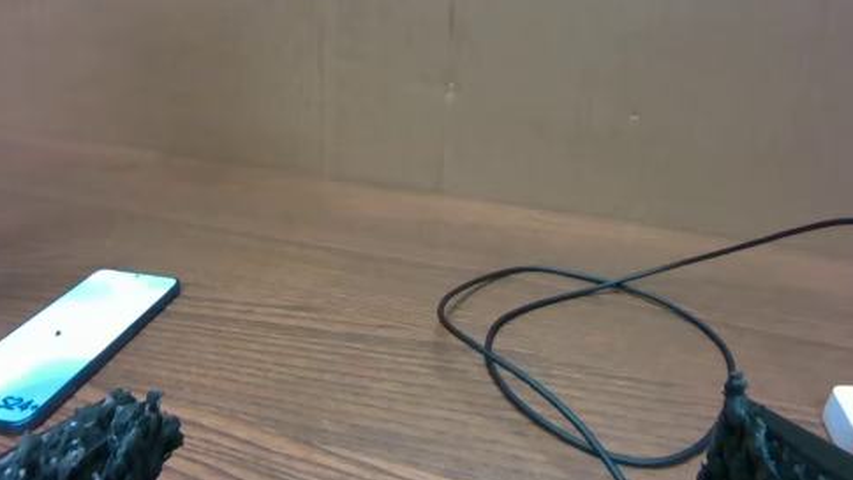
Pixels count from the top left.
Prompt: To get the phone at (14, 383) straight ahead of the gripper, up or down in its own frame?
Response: Down.

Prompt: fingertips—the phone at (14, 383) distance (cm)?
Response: 36.2 centimeters.

